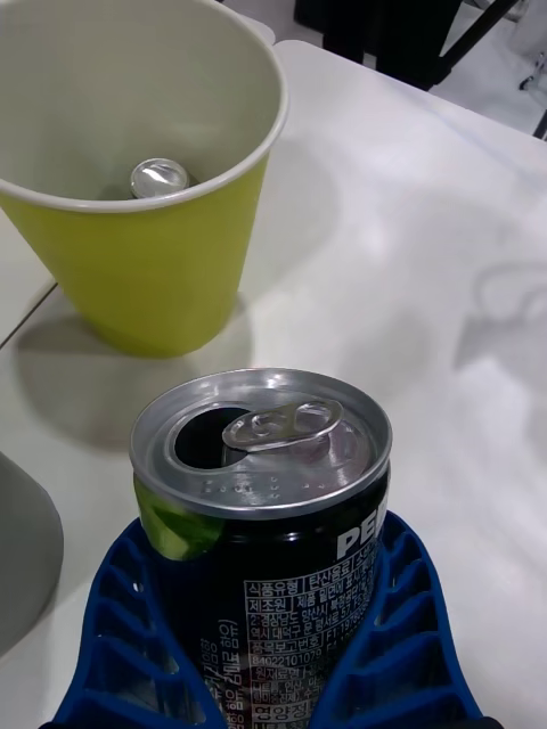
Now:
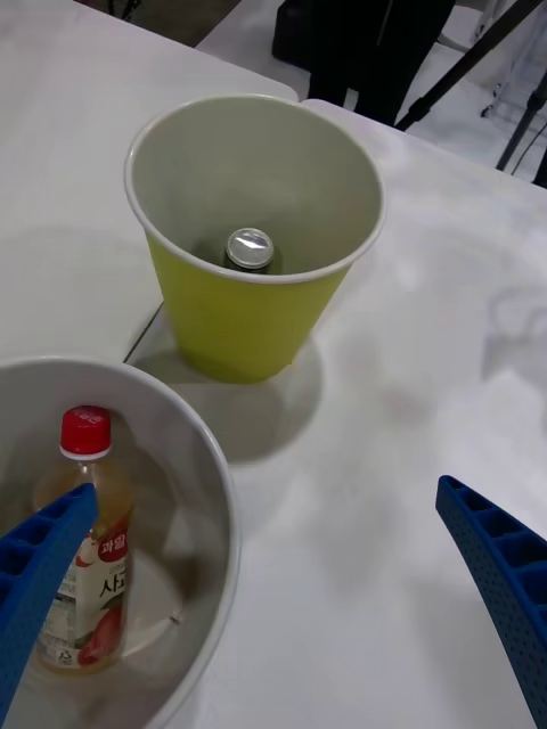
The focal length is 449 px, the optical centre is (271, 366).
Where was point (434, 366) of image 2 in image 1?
[395, 349]
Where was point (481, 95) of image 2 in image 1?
[521, 65]
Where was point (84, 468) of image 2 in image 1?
out of view
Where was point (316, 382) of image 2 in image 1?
[244, 360]
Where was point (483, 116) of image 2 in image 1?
[522, 89]
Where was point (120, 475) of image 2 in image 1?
out of view
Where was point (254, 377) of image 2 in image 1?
[164, 350]
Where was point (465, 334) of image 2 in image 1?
[439, 313]
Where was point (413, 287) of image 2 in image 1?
[382, 255]
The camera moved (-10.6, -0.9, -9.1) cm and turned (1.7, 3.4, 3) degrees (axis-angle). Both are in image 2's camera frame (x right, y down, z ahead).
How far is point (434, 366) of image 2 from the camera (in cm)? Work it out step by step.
Match in image 1: (395, 349)
Lens distortion: small
Without the rotation = (395, 349) rotated by (-1.7, -3.4, -3) degrees = (366, 357)
Shift in x = 366 - 434 = -68 px
Pixels from centre = 366 - 271 = 95 px
Depth = (focal length · move right - pixels from centre · move ahead) / shift = (449 · (-10.6) - 95 · (-9.1)) / (-68) = (-4759.4 - (-864.5)) / (-68) = -3894.9 / (-68) = 57.3 cm
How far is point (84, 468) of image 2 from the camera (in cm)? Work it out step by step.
Match in image 1: out of view, so can't triangulate
Depth by eye ≈ 29.7 cm
